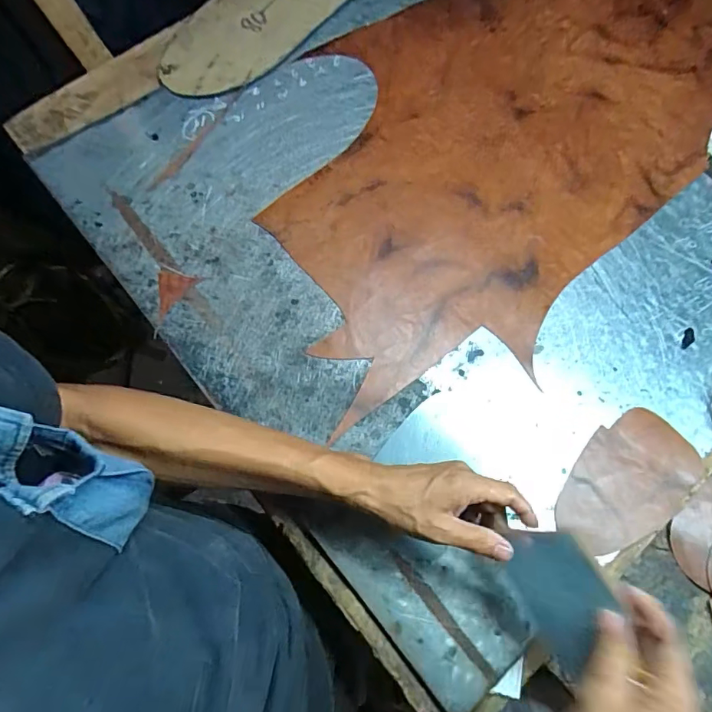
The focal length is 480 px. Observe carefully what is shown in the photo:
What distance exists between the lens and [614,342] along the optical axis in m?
0.495

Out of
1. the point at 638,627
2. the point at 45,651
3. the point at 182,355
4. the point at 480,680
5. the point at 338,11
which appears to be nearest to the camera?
the point at 45,651

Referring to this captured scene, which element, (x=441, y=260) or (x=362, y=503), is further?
(x=441, y=260)

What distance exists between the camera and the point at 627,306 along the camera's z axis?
50.8 cm

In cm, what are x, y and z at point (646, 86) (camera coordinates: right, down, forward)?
(37.1, -34.0, 58.0)

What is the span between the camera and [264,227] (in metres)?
0.579

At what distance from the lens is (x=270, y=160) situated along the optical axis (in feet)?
1.995

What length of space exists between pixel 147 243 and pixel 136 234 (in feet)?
0.052

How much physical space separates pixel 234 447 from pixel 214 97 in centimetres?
47.7

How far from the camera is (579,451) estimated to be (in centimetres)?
46.3

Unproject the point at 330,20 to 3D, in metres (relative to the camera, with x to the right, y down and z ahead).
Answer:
(-0.028, -0.437, 0.656)

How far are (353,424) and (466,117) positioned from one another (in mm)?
422

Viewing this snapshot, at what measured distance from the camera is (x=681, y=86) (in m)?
0.572

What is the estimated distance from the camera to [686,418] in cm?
46.1

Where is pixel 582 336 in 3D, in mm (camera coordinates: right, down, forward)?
(253, -21, 501)

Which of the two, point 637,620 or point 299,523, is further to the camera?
point 299,523

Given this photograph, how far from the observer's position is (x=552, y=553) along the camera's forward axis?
0.361 metres

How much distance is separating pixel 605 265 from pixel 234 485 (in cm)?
45.9

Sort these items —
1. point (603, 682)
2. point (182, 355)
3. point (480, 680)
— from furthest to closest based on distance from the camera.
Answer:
1. point (182, 355)
2. point (480, 680)
3. point (603, 682)

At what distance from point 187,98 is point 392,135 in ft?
0.850

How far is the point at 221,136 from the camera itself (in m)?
0.627

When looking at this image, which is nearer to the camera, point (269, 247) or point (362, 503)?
point (362, 503)

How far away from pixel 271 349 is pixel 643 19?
64.5cm
